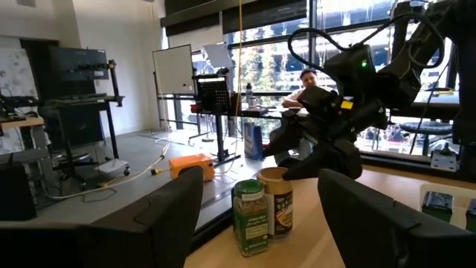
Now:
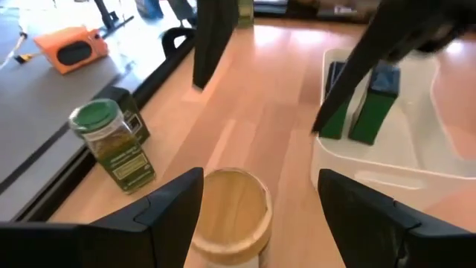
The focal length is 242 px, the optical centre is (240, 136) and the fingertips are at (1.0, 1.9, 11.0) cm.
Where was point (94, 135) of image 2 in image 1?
[248, 196]
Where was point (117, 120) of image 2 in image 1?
[262, 192]
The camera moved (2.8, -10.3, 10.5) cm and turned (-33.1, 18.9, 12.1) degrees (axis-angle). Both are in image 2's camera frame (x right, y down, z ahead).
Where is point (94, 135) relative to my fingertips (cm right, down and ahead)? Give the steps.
In image 1: (248, 196)
Lens distortion: small
Without the rotation = (248, 196) rotated by (33.1, -18.9, -12.1) degrees = (161, 57)
Shift in y = 57 - 135 = -78 px
Pixels from centre = 57 - 136 = -79 px
Depth = (focal length · move down - pixels from centre · move ahead) / shift = (242 · (-10.3) - (-79) · 10.5) / (-78) = (-2492.6 - (-829.5)) / (-78) = -1663.1 / (-78) = 21.3 cm
Right of the camera ≈ -13.0 cm
Down from the camera ≈ -0.1 cm
From the fingertips = (right, down, depth) - fingertips = (-13.0, -0.1, 21.3) - (1.0, 1.9, 11.0) = (-14.0, -2.0, 10.3) cm
Is that point where the fingertips would close? no
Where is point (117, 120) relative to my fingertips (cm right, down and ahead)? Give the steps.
In image 1: (262, 192)
Lens distortion: small
Without the rotation = (262, 192) rotated by (33.1, -18.9, -12.1) degrees = (175, 50)
Shift in y = 50 - 120 = -70 px
Pixels from centre = 50 - 136 = -86 px
Depth = (focal length · move down - pixels from centre · move ahead) / shift = (242 · (-10.3) - (-86) · 10.5) / (-70) = (-2492.6 - (-903)) / (-70) = -1589.6 / (-70) = 22.7 cm
Right of the camera ≈ -11.7 cm
Down from the camera ≈ -1.5 cm
From the fingertips = (right, down, depth) - fingertips = (-11.7, -1.5, 22.7) - (1.0, 1.9, 11.0) = (-12.7, -3.4, 11.7) cm
Is that point where the fingertips would close? no
